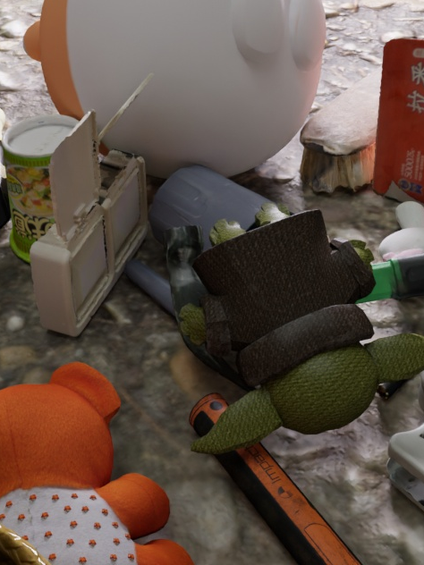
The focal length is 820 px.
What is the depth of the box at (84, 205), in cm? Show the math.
Opposite edges: (132, 92), (77, 335)
Real span ≈ 19.4 cm
Apparent span = √((132 − 77)² + (335 − 92)²) = 249 px
Depth = focal length × real span / apparent span = 820 × 19.4 / 249 = 63.9 cm
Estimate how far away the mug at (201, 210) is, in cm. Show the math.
Opposite edges: (229, 179), (137, 284)
Real span ≈ 11.6 cm
Apparent span = √((229 − 137)² + (284 − 179)²) = 140 px
Depth = focal length × real span / apparent span = 820 × 11.6 / 140 = 67.9 cm
